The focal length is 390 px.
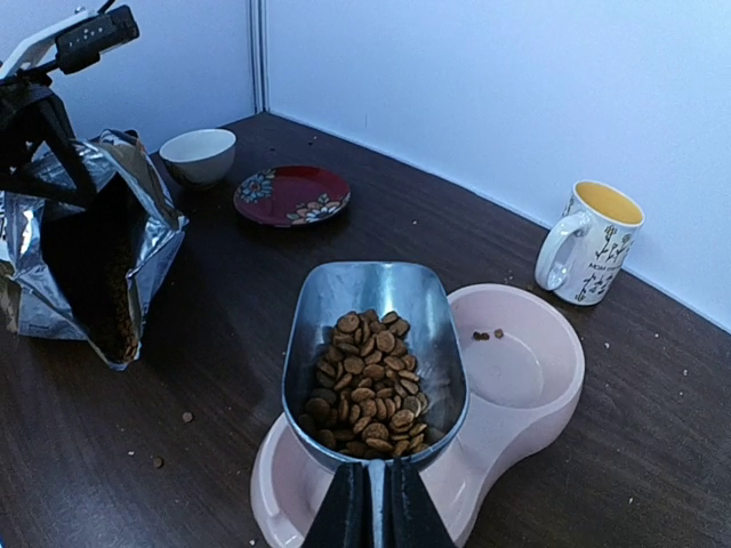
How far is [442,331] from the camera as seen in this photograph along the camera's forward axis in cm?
14.4

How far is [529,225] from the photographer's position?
1.704 feet

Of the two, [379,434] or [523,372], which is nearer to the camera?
[379,434]

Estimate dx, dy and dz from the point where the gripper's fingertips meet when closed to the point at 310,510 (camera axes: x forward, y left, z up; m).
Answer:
(0.125, 0.041, -0.101)

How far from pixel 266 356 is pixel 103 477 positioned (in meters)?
0.181

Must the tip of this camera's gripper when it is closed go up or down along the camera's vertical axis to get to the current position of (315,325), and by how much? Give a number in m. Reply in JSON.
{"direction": "up", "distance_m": 0.033}

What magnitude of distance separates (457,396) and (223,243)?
39.4cm

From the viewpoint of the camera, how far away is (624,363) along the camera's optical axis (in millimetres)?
342

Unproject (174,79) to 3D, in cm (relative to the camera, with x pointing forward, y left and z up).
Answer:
(64.4, 39.6, 38.6)

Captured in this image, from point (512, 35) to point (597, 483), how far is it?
0.530 metres

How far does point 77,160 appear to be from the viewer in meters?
0.198

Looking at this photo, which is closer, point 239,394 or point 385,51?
point 239,394

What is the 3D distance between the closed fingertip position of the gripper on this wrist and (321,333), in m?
0.072

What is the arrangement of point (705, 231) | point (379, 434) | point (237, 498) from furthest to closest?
point (705, 231) → point (237, 498) → point (379, 434)

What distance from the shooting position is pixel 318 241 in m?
0.458

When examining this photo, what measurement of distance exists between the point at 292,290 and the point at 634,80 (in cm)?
48.3

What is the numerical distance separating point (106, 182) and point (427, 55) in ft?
1.625

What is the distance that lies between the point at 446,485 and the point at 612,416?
194 mm

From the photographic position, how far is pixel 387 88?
61.2 centimetres

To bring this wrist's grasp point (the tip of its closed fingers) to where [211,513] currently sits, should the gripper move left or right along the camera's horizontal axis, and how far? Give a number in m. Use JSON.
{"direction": "left", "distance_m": 0.115}

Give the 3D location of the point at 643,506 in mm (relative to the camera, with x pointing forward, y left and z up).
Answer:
(227, -229, -197)

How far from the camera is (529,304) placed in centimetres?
33.5

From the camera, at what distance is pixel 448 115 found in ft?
1.865

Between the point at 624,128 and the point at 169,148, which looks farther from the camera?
the point at 169,148

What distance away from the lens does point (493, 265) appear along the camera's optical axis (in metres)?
0.446

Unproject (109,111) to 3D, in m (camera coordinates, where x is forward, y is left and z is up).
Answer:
(0.566, 0.490, 0.299)

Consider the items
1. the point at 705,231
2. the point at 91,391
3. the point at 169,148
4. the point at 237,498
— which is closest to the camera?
the point at 237,498
